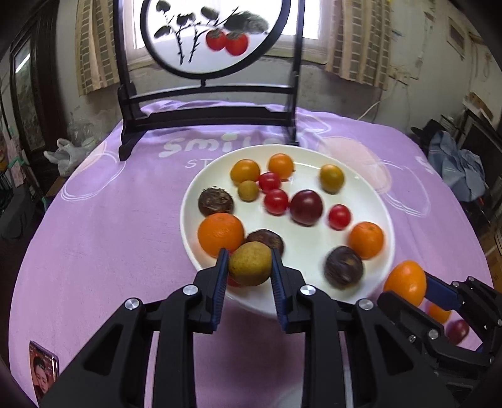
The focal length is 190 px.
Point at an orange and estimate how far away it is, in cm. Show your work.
Position in the image: (220, 230)
Edge pixels: (199, 241), (242, 225)
Size in the image = sqrt((242 - 199)^2 + (241 - 225)^2) = 46 px
True size: about 4.3 cm
Distance = focal length * true size / size in the image = 190 * 4.3 / 46 = 17.8 cm
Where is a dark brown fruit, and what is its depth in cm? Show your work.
Position in the image: (213, 200)
Edge pixels: (198, 203), (232, 199)
Size in the image = sqrt((232 - 198)^2 + (203 - 199)^2) = 34 px
True size: about 4.0 cm
Distance = focal length * true size / size in the image = 190 * 4.0 / 34 = 22.4 cm
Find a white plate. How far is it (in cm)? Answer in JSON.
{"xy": [307, 245], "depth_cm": 20.8}
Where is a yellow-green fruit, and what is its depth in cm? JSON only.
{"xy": [250, 265], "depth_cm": 11.0}
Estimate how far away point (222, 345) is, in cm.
14.0
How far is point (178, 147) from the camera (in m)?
0.34
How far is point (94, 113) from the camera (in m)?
0.83
